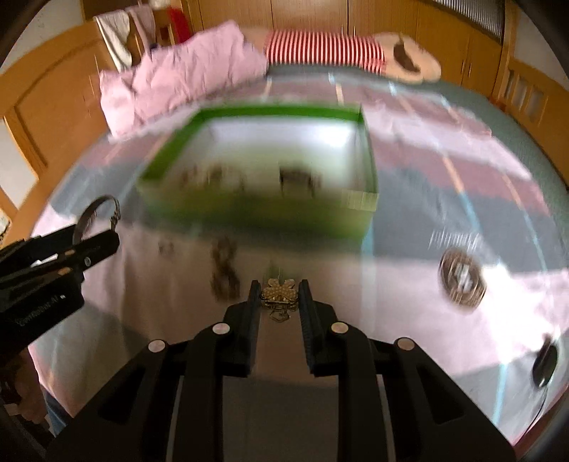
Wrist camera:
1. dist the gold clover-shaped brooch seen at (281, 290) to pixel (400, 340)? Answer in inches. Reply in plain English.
Straight line: 2.8 inches.
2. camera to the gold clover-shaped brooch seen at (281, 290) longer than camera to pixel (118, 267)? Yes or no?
no
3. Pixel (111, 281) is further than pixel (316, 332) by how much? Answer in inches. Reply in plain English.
The gap is 5.7 inches.
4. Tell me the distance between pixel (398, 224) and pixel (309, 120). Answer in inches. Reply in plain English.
8.4 inches
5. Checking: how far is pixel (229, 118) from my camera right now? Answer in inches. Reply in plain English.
13.5 inches.
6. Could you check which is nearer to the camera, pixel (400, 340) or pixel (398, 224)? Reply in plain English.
Pixel (400, 340) is closer.
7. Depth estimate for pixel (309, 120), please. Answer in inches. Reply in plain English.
12.7 inches from the camera.
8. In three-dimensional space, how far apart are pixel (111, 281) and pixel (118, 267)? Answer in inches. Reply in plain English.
My estimate is 0.9 inches.
